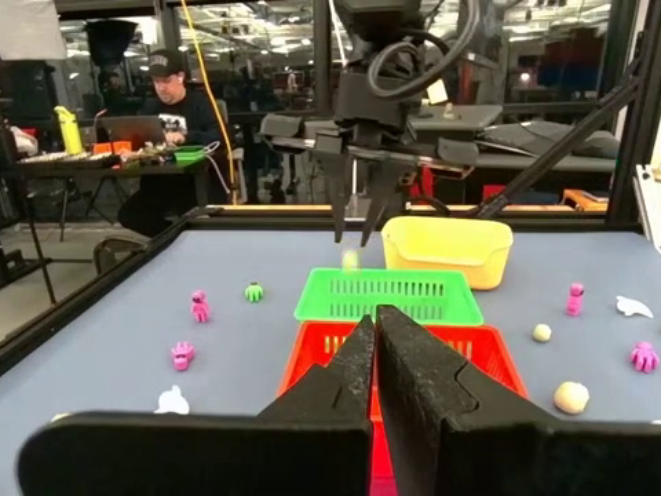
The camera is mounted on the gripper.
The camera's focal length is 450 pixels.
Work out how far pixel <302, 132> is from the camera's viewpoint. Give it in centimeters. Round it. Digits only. 39
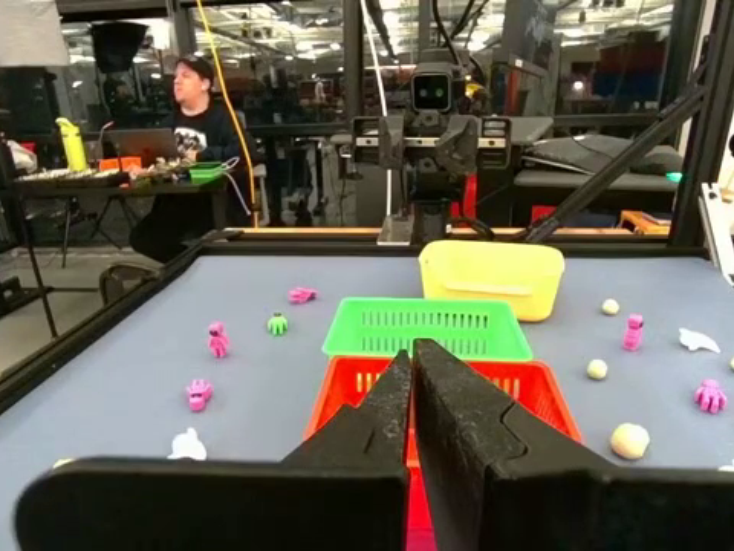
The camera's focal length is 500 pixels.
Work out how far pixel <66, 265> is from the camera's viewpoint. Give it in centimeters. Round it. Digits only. 344
